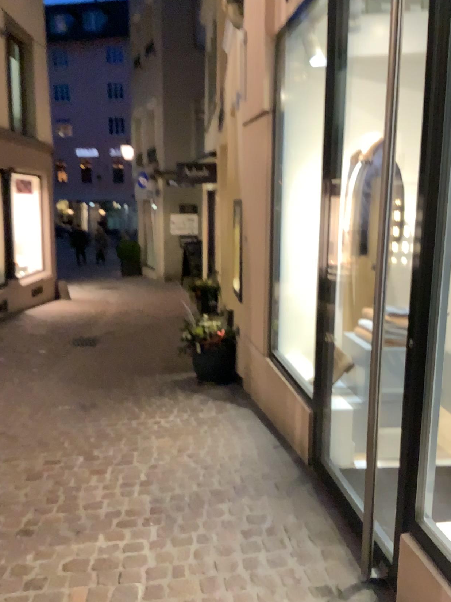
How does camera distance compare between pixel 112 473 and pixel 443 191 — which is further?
pixel 112 473

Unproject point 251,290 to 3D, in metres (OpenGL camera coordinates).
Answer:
(0.19, 0.08, -4.24)

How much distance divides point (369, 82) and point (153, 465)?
2.81 meters

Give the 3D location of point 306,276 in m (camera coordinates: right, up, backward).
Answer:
(0.58, 0.17, -4.19)

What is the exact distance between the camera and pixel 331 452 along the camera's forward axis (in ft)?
10.7

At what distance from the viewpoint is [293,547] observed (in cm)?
248

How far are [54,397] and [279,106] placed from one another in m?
2.87

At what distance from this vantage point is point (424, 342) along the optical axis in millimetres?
1854

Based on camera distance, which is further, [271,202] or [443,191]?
[271,202]

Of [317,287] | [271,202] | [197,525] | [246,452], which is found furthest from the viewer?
[271,202]

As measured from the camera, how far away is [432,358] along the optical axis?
184 centimetres

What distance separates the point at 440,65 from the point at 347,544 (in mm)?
1894

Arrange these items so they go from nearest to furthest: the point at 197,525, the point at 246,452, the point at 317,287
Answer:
the point at 197,525 < the point at 317,287 < the point at 246,452

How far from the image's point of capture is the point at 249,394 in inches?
177

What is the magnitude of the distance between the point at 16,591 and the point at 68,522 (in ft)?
1.65

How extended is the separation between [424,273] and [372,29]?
8.40ft

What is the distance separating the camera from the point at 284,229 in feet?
14.1

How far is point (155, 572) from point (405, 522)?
1.00m

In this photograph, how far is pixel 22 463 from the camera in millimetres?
3495

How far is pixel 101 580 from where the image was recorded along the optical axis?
2.28m

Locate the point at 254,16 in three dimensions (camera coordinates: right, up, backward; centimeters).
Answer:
(19, 185, -385)

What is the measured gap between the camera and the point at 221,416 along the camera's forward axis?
4.27 metres
